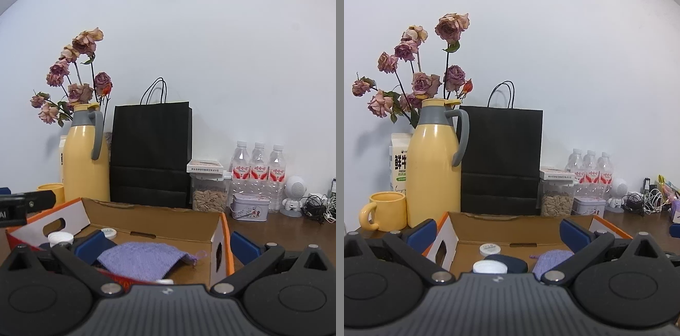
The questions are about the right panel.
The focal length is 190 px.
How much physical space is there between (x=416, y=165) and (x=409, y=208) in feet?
0.351

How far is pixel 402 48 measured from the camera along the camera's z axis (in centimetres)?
34.6

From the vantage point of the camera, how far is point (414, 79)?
40.8cm

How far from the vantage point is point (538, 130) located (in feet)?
1.806

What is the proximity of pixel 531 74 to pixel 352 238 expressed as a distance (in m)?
0.710

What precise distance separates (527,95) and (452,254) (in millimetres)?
564

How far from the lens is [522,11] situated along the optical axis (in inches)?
24.09

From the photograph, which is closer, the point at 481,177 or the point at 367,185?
the point at 481,177

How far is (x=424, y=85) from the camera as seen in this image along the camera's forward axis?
0.415 m

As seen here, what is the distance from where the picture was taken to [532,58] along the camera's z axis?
2.106 feet

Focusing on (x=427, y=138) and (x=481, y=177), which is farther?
(x=481, y=177)

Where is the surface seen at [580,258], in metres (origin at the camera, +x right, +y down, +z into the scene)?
(0.029, 0.038, 0.071)

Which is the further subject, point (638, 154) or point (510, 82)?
point (638, 154)

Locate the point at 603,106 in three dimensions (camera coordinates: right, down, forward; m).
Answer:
(0.369, -0.249, 0.691)

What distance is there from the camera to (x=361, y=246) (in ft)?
0.207

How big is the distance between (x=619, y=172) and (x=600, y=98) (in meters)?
0.314

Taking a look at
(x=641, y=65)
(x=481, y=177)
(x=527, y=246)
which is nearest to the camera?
(x=527, y=246)

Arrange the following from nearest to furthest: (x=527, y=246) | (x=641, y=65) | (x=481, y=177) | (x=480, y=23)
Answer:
1. (x=527, y=246)
2. (x=481, y=177)
3. (x=480, y=23)
4. (x=641, y=65)

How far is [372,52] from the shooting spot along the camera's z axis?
1.834ft

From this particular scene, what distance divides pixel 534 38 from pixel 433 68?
0.405 m

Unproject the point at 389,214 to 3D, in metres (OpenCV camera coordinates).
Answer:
(-0.274, 0.103, 0.363)

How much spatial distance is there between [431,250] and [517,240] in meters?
0.207

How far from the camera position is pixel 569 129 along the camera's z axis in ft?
2.247
